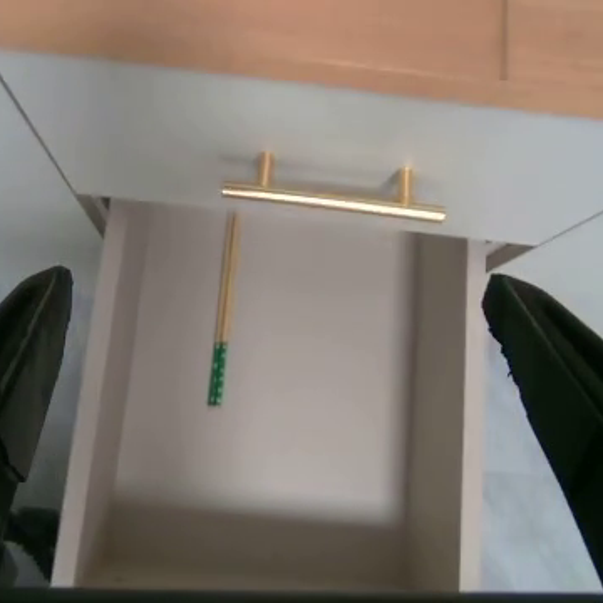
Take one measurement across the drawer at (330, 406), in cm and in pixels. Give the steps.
True size ≈ 36.0 cm
Edge pixels: (81, 393), (480, 415)
Size in the image = √((480 - 81)² + (415 - 393)²) = 400 px
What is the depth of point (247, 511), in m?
0.576
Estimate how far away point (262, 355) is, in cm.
59.3
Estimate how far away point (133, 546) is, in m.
0.570
